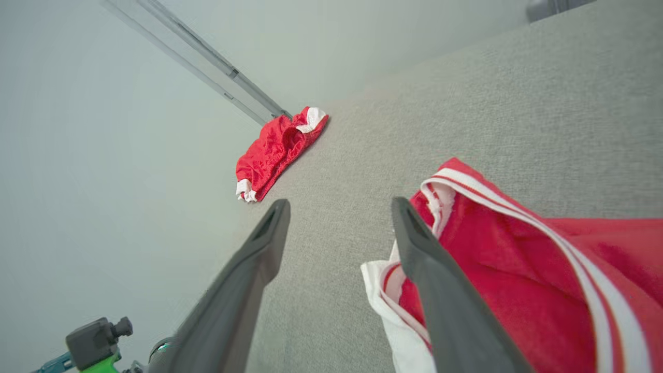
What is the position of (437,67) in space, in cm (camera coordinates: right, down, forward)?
(15.0, -16.7, 35.6)

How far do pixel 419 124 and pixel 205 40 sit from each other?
3.420ft

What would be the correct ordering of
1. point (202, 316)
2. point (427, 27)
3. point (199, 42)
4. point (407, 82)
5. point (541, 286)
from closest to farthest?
point (202, 316) → point (541, 286) → point (407, 82) → point (427, 27) → point (199, 42)

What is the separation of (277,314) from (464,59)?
0.40m

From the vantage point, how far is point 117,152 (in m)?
0.75

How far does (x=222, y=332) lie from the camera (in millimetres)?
56

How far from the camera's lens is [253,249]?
0.257 feet

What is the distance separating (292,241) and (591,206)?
1.006ft

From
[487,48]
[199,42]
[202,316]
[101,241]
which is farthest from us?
[199,42]

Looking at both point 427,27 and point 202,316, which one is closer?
point 202,316

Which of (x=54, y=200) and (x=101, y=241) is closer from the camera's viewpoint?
(x=54, y=200)

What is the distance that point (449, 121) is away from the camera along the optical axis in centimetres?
28.1

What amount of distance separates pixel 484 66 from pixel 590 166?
17.9 cm

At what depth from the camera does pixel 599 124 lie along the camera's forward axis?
181 millimetres

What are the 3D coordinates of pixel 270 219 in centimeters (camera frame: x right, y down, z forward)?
(-2.2, 1.2, 9.3)

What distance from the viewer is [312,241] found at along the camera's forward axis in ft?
1.09

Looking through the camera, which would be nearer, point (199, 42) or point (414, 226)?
point (414, 226)

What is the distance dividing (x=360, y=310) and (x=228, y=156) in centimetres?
93.6

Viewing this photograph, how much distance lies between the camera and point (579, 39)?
0.768 ft

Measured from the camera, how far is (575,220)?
15.5cm

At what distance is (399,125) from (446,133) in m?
0.07

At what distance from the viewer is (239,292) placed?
0.07m

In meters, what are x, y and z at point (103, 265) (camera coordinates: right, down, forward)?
(-0.682, 0.239, 0.742)
